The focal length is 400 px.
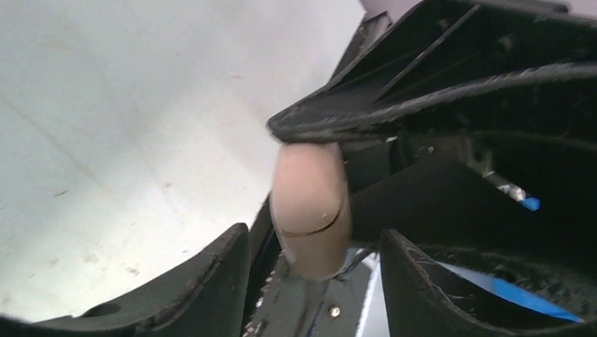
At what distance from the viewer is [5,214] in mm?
197

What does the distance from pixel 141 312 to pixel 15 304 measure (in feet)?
0.529

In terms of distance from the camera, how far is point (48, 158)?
218mm

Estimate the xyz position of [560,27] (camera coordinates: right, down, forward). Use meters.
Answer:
(0.068, -0.037, 0.102)

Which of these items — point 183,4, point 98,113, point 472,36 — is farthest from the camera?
point 183,4

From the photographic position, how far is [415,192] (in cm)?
16.5

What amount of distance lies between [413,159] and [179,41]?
0.208m

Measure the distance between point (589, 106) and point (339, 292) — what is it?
0.986ft

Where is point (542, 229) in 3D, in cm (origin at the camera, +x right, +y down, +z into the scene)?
(8.6, 2.1, 13.4)

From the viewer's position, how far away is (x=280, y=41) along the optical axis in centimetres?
39.4

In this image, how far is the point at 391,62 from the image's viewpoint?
0.146 m

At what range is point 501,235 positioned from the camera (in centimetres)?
13.6

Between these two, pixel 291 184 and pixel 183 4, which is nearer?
pixel 291 184

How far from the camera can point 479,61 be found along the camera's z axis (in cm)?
12.8

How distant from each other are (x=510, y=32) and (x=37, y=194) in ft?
0.734

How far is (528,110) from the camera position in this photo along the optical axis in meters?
0.098

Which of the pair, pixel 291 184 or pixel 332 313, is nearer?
pixel 291 184

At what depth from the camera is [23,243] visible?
199 mm

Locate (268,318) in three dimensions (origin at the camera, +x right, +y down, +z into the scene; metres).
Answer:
(-0.022, 0.113, 0.296)

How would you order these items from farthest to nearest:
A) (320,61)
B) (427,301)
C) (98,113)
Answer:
(320,61) → (98,113) → (427,301)

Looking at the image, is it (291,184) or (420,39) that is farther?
(420,39)

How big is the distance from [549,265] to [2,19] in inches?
10.88
